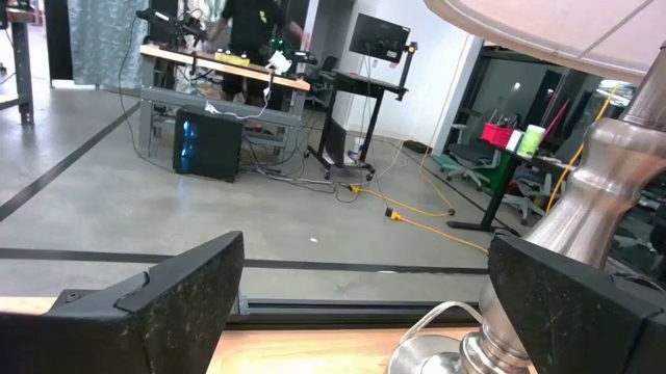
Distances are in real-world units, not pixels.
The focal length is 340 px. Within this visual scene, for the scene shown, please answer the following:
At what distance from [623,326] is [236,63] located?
2294 mm

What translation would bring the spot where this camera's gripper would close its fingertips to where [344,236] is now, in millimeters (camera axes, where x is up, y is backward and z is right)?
(-278, -2078, 49)

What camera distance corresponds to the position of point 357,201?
2.784 m

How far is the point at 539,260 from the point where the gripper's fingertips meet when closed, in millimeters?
48

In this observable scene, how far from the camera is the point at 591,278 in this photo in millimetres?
72

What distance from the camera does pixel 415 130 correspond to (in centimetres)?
456.2

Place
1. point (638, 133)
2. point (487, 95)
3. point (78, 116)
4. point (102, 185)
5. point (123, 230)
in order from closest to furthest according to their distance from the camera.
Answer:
point (638, 133) → point (123, 230) → point (102, 185) → point (78, 116) → point (487, 95)

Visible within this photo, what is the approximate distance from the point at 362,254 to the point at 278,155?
1.700 m

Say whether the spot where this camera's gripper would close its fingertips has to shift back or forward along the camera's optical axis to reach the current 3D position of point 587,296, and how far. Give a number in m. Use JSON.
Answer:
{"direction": "back", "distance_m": 0.042}

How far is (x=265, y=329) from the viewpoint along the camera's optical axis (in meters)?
0.298

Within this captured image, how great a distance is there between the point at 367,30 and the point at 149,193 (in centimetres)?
195.1

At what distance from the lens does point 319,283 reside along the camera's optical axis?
1.674 m

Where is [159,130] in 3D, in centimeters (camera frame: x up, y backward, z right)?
(57.1, -317.6, -167.0)

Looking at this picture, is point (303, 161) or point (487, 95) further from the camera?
point (487, 95)

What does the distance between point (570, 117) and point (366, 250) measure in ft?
8.472

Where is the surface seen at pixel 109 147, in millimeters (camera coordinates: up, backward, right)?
(339, -2597, -1759)

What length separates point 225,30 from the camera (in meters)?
2.443

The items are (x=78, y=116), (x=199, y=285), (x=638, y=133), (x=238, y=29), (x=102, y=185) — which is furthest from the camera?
(x=78, y=116)

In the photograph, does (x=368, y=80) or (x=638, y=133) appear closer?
(x=638, y=133)

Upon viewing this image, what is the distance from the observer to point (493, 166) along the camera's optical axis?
3530 millimetres

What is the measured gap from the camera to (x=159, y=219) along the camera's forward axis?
1867mm

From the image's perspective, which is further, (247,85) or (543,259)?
(247,85)

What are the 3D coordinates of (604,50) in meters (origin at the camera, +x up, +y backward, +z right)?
(0.089, -0.212, 0.171)

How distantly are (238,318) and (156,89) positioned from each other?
2495mm

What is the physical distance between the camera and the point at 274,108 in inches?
107.27

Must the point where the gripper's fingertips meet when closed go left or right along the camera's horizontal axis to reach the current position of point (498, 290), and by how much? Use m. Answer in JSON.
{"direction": "right", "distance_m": 0.038}

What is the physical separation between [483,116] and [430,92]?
0.746 m
